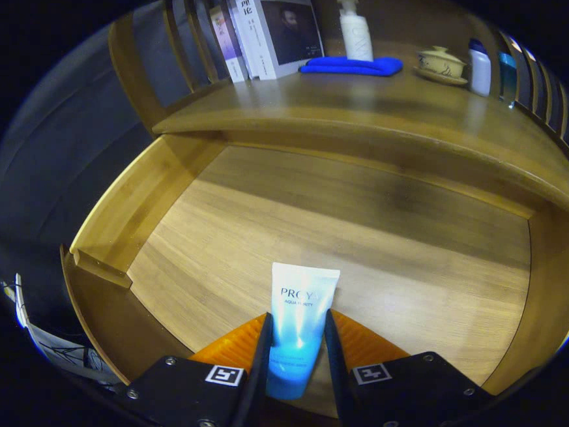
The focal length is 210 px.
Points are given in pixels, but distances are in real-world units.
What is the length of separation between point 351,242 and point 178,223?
224 mm

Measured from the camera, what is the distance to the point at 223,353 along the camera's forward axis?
0.079m

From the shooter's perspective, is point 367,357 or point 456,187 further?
point 456,187

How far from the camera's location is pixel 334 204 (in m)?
0.234

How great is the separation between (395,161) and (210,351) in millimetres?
272

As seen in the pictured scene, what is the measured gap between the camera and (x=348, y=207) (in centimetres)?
22.7

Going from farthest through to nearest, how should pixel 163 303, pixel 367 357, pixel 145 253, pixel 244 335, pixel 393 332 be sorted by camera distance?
pixel 145 253 > pixel 163 303 > pixel 393 332 > pixel 244 335 > pixel 367 357

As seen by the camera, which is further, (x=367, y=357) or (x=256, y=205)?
(x=256, y=205)

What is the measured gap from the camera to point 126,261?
0.773ft

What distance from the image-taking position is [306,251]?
205mm

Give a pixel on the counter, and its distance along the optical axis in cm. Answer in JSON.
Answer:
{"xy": [330, 109], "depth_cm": 14.2}

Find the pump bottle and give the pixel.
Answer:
(356, 34)

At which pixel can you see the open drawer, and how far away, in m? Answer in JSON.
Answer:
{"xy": [369, 243], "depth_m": 0.194}

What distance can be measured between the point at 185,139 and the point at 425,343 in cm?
40.1

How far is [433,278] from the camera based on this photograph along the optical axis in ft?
0.503

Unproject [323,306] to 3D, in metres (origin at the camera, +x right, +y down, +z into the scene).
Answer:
(0.025, 0.070, 0.127)

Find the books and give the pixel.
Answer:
(271,31)

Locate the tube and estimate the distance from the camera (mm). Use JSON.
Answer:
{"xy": [300, 301], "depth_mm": 129}

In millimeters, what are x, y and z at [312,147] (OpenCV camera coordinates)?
(37, -106, 280)

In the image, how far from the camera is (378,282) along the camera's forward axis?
167 millimetres

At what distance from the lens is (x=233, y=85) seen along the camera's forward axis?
11.81 inches
